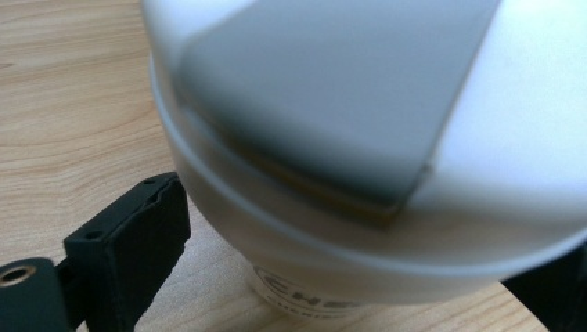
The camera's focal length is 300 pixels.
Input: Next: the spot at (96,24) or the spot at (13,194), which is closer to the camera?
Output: The spot at (13,194)
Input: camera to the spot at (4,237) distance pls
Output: 0.13m
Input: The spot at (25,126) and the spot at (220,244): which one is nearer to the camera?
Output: The spot at (220,244)
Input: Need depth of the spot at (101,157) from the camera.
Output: 0.15m
